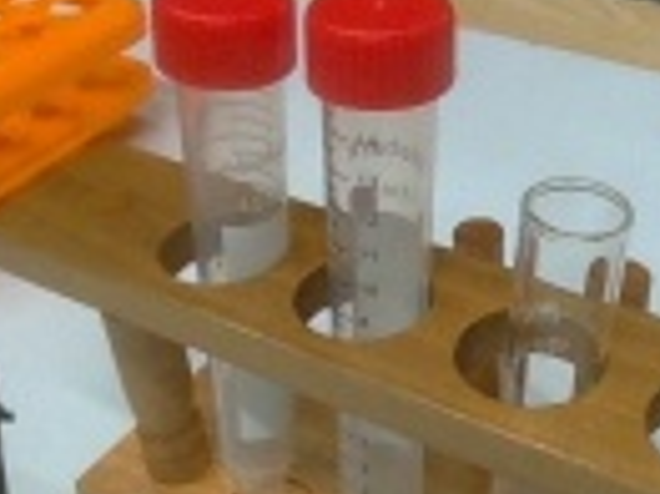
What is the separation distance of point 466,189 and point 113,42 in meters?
0.125

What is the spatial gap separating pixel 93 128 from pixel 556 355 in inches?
10.18

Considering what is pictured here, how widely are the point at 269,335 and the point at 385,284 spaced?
0.065ft

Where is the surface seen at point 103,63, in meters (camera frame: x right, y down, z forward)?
(-0.077, -0.063, 0.395)

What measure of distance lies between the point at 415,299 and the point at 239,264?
0.032 meters

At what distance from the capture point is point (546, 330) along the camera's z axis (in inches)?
5.95

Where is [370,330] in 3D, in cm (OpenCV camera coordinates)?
(0.7, 1.3, 17.1)

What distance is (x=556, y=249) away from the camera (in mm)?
145

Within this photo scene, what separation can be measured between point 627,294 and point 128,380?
0.102 metres

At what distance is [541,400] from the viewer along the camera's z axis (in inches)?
6.13

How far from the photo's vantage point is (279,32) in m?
0.162

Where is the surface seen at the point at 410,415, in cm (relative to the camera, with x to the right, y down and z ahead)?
(1.2, 2.5, 15.8)

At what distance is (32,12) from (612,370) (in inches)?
11.05

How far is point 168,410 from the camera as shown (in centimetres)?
23.1

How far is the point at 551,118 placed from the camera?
0.383 meters

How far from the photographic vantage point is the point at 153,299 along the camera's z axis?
0.602ft

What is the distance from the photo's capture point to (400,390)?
15.8cm

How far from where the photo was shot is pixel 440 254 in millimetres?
183
